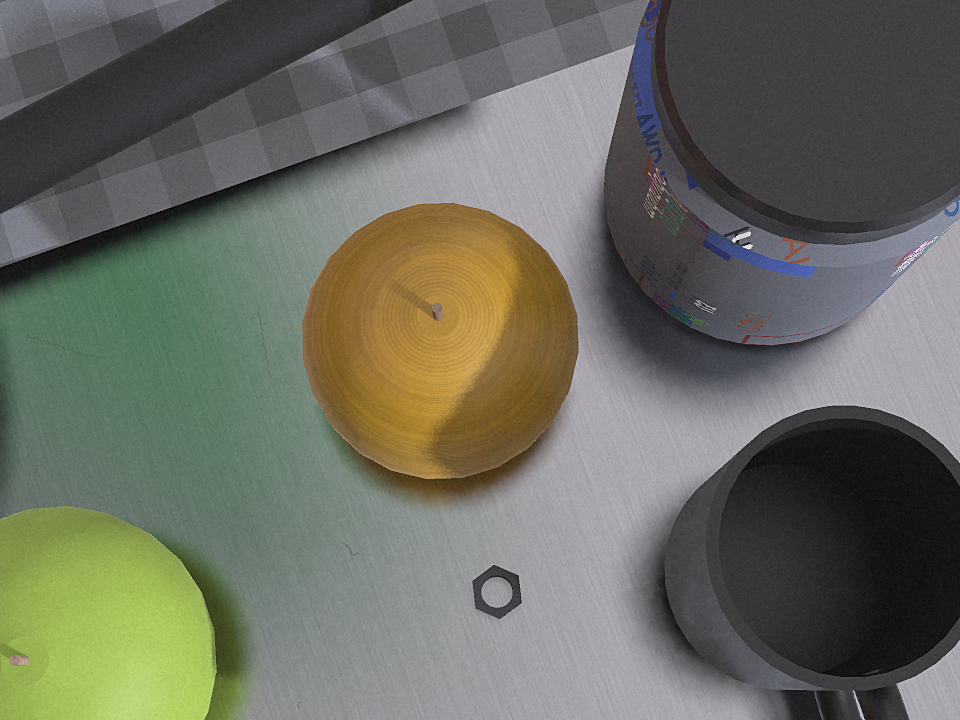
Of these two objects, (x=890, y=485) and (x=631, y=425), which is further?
(x=631, y=425)

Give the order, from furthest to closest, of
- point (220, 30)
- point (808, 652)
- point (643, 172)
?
point (808, 652), point (220, 30), point (643, 172)

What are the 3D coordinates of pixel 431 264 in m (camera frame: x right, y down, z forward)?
(-0.012, -0.024, 0.471)

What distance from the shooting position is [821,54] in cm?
41.8

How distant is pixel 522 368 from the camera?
1.550 feet

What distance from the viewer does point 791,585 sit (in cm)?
51.9

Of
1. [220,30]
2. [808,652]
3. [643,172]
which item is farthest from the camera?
[808,652]

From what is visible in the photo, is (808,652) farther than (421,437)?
Yes

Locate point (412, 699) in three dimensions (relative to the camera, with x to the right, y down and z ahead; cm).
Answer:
(-1.9, 9.4, 51.8)

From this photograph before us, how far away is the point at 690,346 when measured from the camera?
0.535 meters

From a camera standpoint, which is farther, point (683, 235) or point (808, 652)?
point (808, 652)

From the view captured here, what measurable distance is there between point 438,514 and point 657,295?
0.086 meters

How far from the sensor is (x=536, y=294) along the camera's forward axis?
47.7 centimetres

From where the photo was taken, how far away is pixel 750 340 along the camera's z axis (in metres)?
0.523

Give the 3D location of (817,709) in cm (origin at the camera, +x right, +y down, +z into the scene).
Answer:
(9.3, 9.6, 51.8)

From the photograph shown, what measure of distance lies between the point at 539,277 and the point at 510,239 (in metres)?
0.013

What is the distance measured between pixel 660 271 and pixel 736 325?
1.07 inches

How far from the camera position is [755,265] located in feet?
1.449

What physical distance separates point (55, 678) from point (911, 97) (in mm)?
240

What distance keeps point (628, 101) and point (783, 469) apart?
129 mm

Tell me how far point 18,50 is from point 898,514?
284mm

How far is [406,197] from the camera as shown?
1.779 ft

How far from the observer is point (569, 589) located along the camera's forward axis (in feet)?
1.716
